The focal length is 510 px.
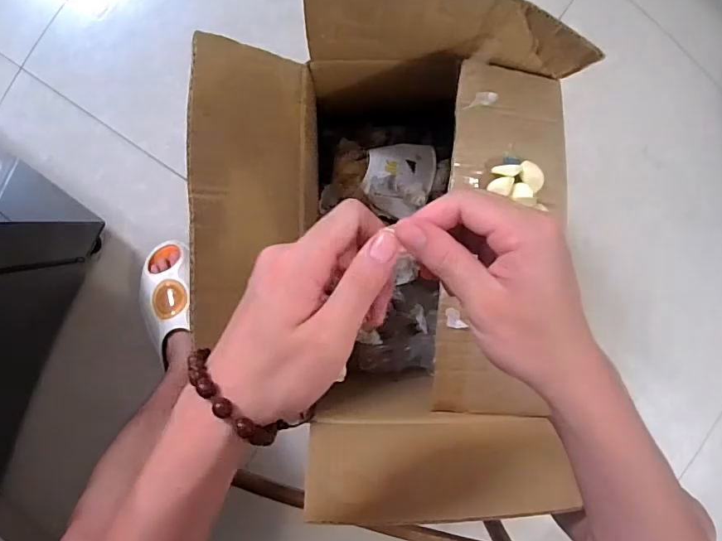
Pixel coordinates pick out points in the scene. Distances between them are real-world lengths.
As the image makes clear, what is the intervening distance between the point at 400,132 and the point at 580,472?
49.0cm

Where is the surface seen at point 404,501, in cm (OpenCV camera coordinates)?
(3.8, 20.2, 41.3)

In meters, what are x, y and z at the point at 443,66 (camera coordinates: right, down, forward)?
(0.088, -0.224, 0.520)

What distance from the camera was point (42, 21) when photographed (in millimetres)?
747

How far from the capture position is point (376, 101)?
0.594 meters

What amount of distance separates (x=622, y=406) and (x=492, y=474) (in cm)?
22.8

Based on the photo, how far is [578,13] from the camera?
2.608 ft

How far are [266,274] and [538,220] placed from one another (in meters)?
0.142

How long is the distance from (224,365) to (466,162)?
0.309 m

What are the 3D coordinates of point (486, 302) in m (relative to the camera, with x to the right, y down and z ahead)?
(0.064, 0.016, 0.254)

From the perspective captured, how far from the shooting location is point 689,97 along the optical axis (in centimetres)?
83.8

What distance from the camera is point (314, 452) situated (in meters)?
0.460

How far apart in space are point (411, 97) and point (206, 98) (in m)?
0.271

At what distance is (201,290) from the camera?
39.3 cm

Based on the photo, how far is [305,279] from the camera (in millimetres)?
254

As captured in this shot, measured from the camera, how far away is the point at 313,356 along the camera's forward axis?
24.5 cm

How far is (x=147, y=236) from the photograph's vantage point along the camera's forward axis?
803 mm
